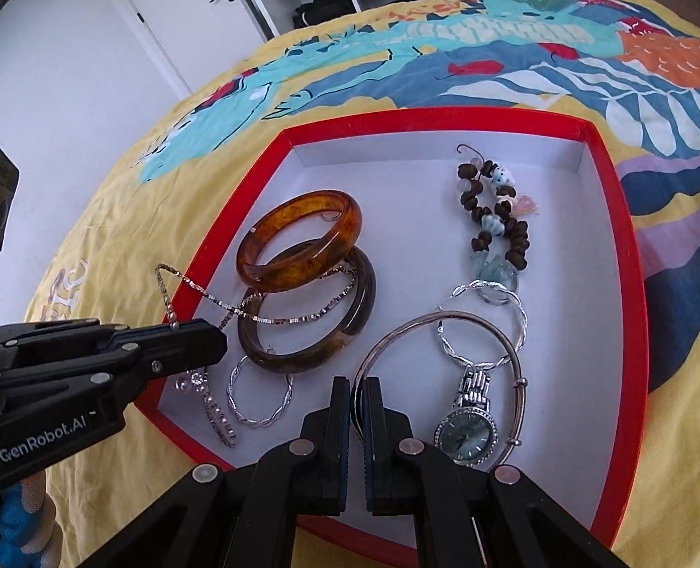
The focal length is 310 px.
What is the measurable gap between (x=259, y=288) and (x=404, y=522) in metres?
0.124

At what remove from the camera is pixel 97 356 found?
0.082 meters

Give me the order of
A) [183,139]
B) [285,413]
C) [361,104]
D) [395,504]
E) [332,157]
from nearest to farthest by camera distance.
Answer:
1. [395,504]
2. [285,413]
3. [332,157]
4. [361,104]
5. [183,139]

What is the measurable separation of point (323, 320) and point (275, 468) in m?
0.088

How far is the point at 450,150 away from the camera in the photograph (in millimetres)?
171

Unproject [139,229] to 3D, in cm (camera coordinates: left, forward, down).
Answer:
(26.0, 31.7, -7.2)

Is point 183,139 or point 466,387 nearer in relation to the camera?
point 466,387

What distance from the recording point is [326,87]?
0.327m

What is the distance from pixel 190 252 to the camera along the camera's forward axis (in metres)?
0.233

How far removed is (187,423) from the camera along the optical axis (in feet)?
0.471

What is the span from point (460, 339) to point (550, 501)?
0.259 feet

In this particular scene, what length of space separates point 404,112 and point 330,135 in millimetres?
54

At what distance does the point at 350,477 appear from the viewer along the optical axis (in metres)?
0.107

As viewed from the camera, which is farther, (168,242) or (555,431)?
(168,242)

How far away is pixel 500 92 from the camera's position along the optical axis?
18.3cm

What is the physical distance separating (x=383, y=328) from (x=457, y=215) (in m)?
0.073

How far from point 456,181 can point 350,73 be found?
277 mm

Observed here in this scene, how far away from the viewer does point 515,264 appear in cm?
12.3

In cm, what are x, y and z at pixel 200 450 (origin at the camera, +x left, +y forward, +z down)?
(6.5, 10.7, 7.0)

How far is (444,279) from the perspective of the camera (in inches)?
5.45

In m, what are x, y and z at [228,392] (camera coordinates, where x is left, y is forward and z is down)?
(0.063, 0.146, 0.056)

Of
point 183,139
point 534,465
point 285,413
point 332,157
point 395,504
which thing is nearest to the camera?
point 395,504

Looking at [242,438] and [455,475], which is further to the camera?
[242,438]
